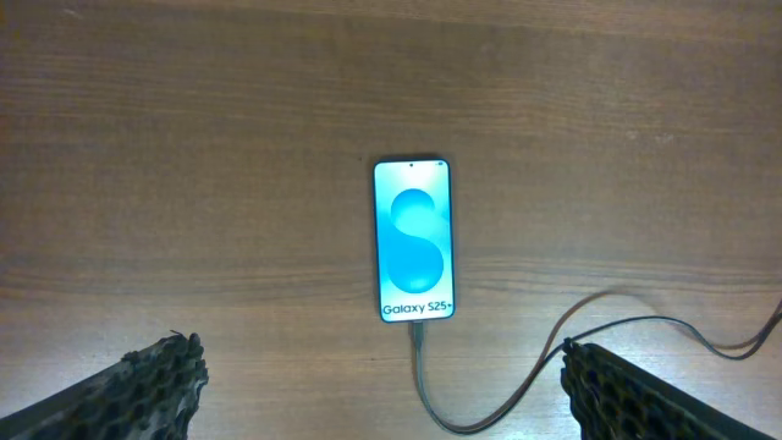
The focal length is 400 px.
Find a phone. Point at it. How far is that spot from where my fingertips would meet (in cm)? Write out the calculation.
Where the fingertips would meet: pixel (387, 361), depth ≈ 9.5 cm
Phone: pixel (413, 231), depth ≈ 38.9 cm
Ahead = object depth - fingertip depth = 38.9 - 9.5 = 29.4 cm
Right of the fingertips ≈ 2.2 cm
Down from the fingertips ≈ -2.3 cm
Total distance = √(ahead² + right² + down²) = √(29.4² + 2.2² + (-2.3)²) = 29.6 cm
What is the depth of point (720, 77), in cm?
42.6
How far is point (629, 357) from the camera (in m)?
0.435
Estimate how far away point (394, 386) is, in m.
0.406
